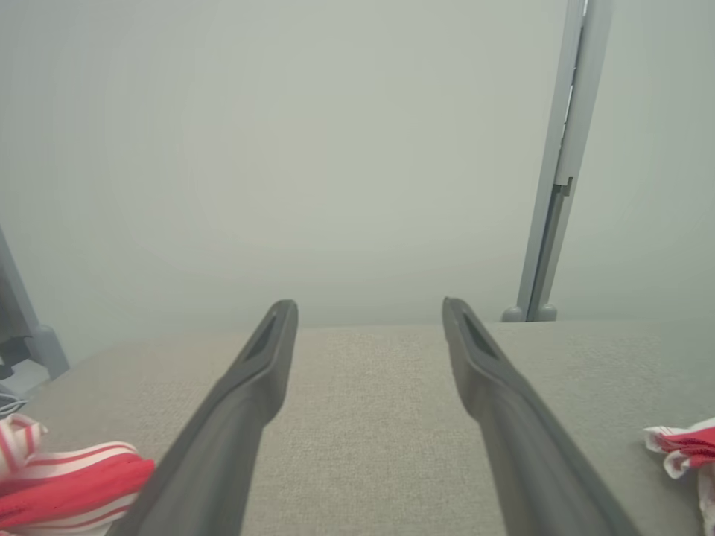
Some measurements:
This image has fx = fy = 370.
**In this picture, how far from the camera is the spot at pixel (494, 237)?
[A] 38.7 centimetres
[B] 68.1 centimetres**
B

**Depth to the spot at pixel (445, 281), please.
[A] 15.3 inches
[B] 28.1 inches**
B

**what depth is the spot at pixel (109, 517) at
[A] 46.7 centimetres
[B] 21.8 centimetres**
B

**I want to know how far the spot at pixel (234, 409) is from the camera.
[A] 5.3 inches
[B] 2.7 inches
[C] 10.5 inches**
B

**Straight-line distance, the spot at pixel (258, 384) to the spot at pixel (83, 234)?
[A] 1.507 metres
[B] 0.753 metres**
B

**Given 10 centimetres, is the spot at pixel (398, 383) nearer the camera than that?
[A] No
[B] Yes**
A

